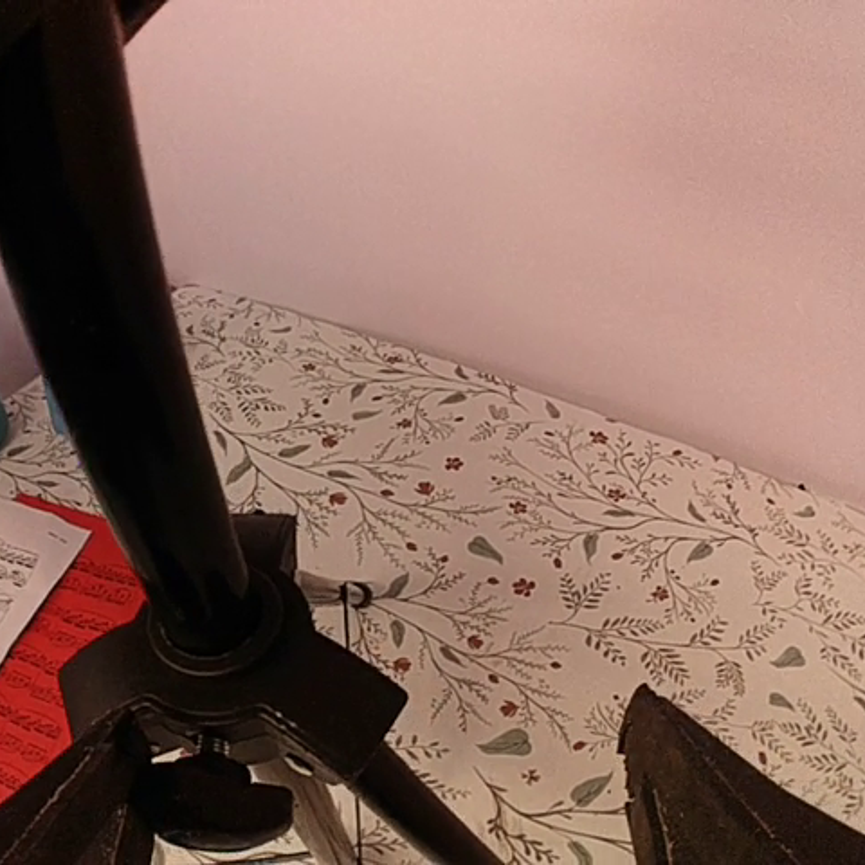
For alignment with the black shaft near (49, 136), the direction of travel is left.
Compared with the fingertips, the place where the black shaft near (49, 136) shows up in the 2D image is higher.
